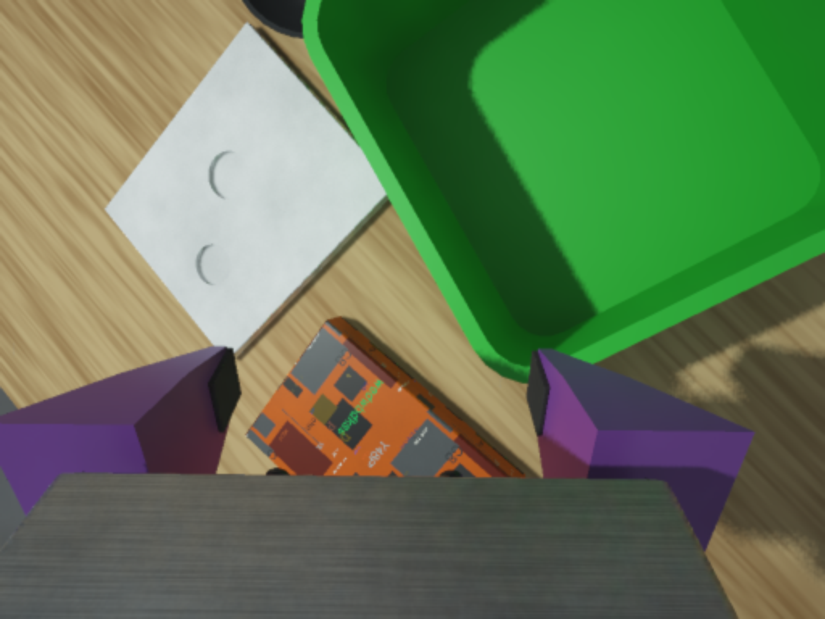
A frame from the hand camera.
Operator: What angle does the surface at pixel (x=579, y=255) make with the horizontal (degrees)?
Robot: Approximately 0°.
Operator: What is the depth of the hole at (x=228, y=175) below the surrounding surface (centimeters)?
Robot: Approximately 0.3 cm.
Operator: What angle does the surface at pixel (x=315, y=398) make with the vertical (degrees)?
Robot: Approximately 90°.
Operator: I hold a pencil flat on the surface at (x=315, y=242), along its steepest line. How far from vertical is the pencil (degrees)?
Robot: Approximately 90°.
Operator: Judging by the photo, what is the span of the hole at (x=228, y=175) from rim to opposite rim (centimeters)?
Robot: Approximately 2.9 cm.
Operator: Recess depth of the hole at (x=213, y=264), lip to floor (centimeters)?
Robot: Approximately 0.3 cm.
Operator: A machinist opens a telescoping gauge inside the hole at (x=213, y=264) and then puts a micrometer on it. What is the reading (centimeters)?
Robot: Approximately 2.6 cm.
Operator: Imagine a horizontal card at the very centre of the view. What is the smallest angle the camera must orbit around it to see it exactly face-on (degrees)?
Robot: Approximately 18°.
